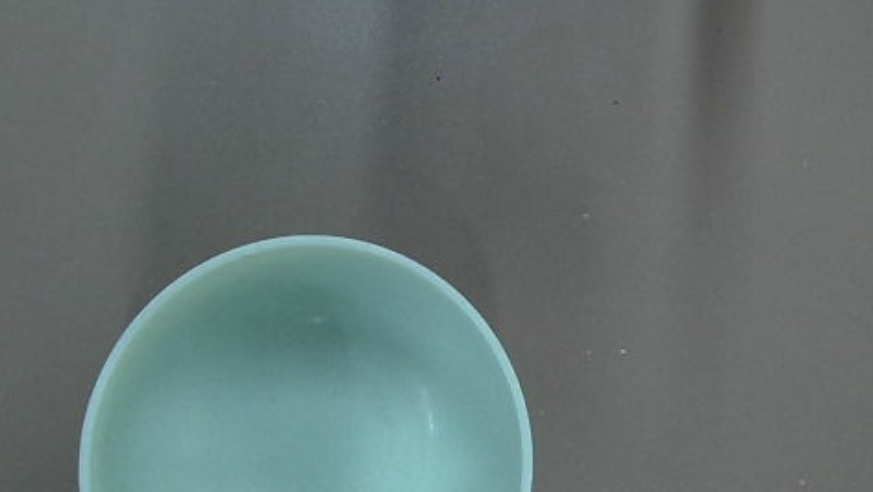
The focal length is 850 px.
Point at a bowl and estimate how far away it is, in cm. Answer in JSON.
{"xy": [307, 442], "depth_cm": 30.7}
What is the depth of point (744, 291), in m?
0.329
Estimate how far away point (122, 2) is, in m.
0.327
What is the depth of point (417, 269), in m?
0.266
